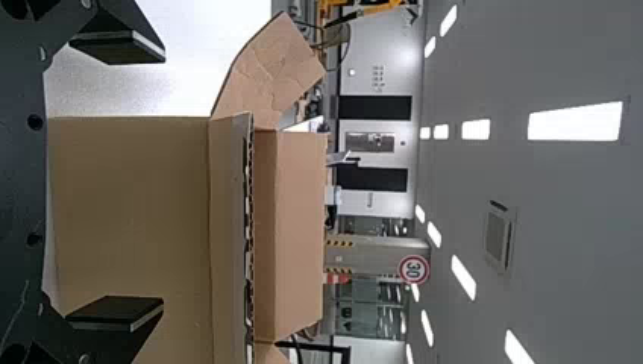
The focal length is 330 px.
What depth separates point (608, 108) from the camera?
2.282 metres

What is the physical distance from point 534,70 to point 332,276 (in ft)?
12.190

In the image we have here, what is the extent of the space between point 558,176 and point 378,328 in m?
8.697

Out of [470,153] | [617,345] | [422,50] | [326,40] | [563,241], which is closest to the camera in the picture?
[617,345]

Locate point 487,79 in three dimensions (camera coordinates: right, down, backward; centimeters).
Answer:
(242.3, -148.3, -477.2)

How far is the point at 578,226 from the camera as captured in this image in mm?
2616

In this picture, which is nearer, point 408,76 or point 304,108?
point 304,108

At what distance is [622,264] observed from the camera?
7.114 ft

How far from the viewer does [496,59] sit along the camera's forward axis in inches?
176.07

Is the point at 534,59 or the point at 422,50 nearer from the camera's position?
the point at 534,59

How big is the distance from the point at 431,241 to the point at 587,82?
5867 mm

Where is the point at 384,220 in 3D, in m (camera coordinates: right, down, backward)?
(1.796, 1.147, -9.446)

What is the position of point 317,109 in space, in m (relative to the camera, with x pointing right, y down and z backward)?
(-0.074, -1.256, -5.815)

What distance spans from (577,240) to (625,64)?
4.412ft

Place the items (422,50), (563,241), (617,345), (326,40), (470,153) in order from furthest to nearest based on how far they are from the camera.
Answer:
(422,50) > (470,153) > (326,40) > (563,241) > (617,345)

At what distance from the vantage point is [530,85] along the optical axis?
3530 millimetres

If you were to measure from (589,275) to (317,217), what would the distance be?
9.899 feet

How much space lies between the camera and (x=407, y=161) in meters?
9.296

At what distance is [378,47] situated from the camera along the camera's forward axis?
9.371 meters

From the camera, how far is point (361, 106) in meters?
9.402

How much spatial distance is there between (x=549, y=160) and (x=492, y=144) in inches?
58.47

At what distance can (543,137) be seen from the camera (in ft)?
10.151

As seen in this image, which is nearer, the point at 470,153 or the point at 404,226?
the point at 470,153
